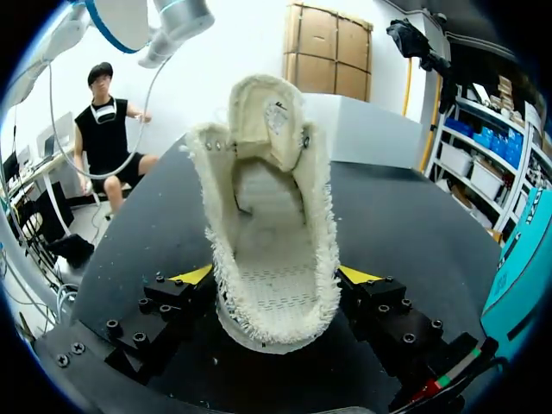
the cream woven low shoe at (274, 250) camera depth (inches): 5.4
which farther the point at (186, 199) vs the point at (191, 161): point at (191, 161)
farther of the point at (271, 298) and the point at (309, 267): point at (309, 267)
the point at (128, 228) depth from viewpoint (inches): 6.1
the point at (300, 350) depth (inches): 3.3
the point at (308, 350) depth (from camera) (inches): 3.3
